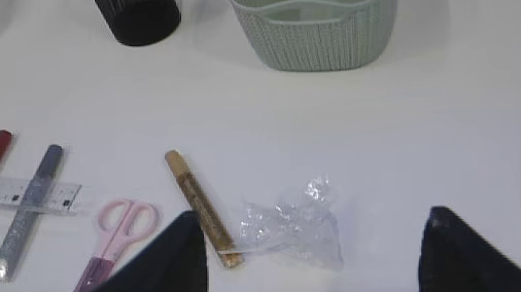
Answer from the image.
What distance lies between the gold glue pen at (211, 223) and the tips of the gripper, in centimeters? About 29.5 cm.
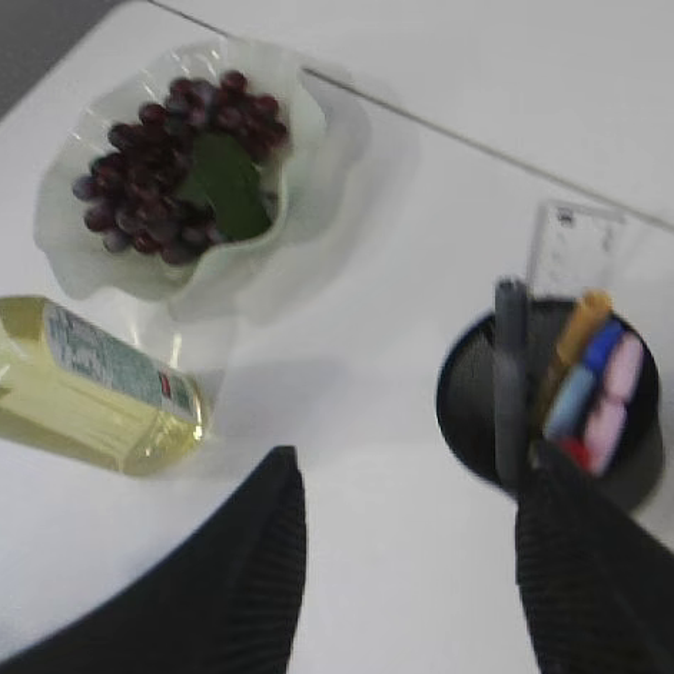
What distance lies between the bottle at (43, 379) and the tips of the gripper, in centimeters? About 26.9 cm.
